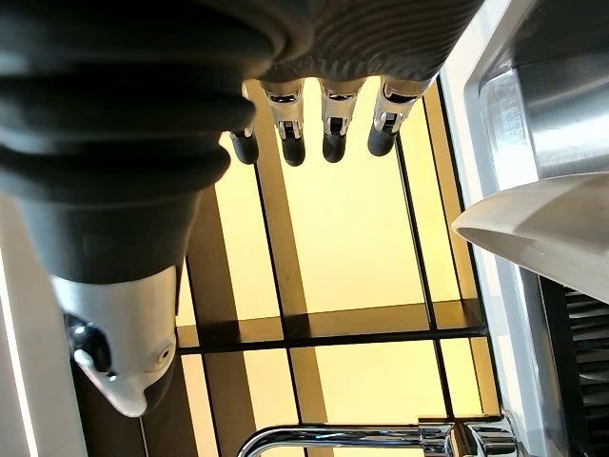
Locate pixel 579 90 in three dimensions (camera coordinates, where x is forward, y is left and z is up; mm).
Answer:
(289, -281, 148)

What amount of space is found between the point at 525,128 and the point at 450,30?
29.5cm

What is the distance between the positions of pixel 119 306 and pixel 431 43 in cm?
9.5

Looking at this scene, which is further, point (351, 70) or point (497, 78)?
point (497, 78)

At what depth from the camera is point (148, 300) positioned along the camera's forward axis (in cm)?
6.8

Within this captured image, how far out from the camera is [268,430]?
1.482 ft

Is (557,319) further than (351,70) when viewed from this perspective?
Yes

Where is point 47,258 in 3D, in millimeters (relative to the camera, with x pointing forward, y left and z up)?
(58, 47, -3)

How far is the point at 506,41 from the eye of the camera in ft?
0.786

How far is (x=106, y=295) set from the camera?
63 mm

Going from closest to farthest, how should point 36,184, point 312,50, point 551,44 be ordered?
point 36,184
point 312,50
point 551,44

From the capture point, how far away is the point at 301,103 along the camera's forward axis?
15.2 cm

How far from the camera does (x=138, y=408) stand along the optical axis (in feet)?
0.273

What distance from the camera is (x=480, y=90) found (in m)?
0.309

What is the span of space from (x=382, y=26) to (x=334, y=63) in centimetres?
1.8

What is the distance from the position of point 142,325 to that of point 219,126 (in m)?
0.048

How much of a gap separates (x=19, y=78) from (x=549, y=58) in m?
0.402

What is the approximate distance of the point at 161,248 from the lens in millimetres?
63

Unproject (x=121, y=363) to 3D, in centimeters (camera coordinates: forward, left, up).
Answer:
(7.3, 4.1, -2.9)

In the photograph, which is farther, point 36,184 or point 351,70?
point 351,70

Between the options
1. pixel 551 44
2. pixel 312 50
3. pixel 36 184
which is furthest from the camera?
pixel 551 44

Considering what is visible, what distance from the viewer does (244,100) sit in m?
0.061
